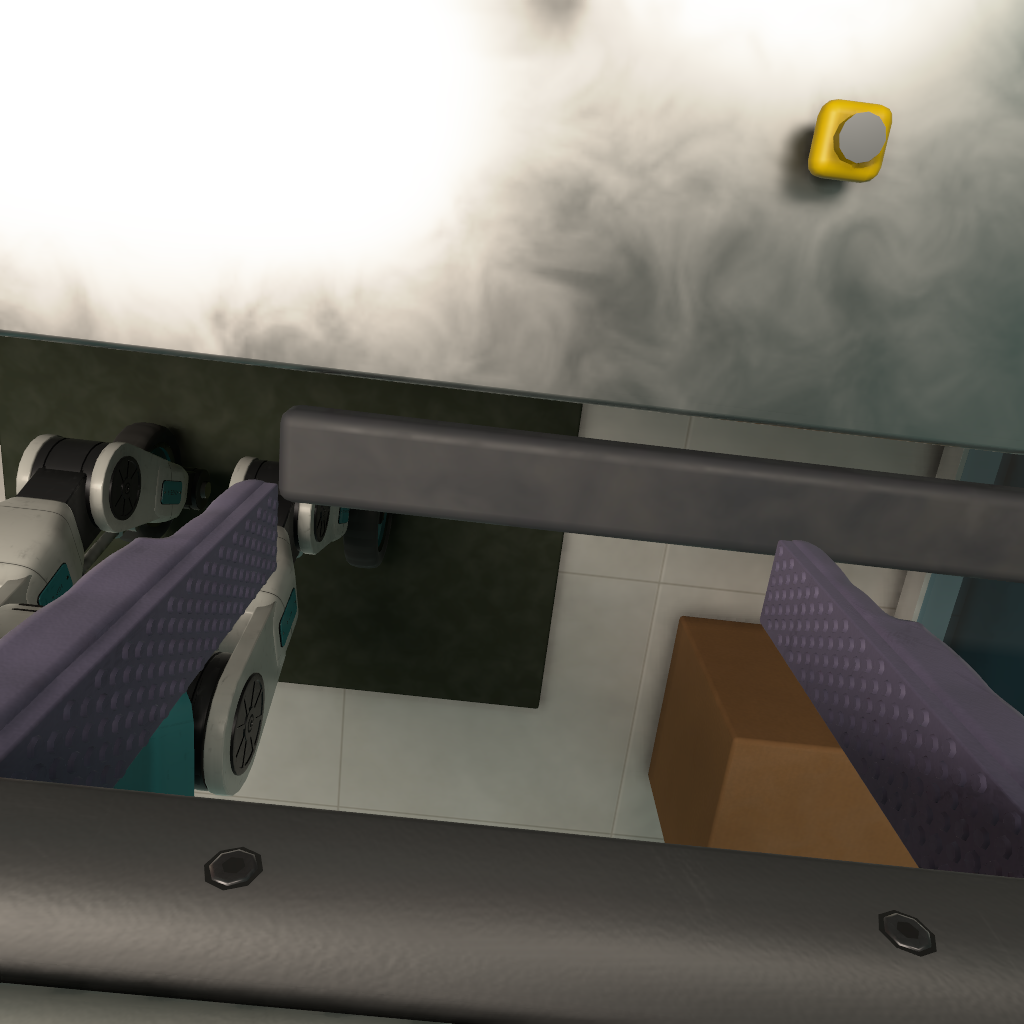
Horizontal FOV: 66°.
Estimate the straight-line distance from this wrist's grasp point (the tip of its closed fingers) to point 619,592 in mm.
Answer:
1370

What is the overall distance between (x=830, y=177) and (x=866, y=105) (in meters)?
0.04

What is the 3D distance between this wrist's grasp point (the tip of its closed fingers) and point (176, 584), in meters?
0.09

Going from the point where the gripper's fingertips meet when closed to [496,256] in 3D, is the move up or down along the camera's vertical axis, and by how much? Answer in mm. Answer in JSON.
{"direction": "up", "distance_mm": 160}

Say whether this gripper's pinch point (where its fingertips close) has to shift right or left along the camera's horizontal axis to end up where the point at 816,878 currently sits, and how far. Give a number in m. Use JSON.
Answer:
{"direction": "right", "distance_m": 0.025}

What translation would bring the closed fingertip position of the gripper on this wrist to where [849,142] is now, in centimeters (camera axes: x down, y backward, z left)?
(-19.9, -19.7, -16.9)

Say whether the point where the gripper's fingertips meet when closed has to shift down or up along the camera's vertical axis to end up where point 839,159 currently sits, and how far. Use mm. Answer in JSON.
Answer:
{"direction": "up", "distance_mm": 195}

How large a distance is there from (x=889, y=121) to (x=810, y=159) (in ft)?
0.13

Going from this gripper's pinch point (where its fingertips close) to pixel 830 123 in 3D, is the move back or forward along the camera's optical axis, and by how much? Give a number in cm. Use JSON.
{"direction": "forward", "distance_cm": 20.2}

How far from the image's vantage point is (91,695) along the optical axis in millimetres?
114

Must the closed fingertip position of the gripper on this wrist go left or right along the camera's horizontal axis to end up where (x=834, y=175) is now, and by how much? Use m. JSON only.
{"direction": "right", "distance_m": 0.167}

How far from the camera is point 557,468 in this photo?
482 mm

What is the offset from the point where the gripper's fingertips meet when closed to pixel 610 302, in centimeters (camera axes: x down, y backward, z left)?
(-13.5, -26.2, -5.5)

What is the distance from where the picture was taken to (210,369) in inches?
55.35

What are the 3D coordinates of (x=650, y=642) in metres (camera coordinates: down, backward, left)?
(0.261, -1.589, -0.277)

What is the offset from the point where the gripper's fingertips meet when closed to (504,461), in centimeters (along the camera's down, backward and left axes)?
(-4.2, -27.3, 0.8)

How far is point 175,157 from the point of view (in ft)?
1.47

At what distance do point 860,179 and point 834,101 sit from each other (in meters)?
0.04

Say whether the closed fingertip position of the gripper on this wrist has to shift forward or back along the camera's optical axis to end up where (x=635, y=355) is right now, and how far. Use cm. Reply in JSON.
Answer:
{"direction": "forward", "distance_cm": 27.2}

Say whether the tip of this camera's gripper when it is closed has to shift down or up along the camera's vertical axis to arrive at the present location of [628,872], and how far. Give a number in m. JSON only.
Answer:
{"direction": "down", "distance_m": 0.022}
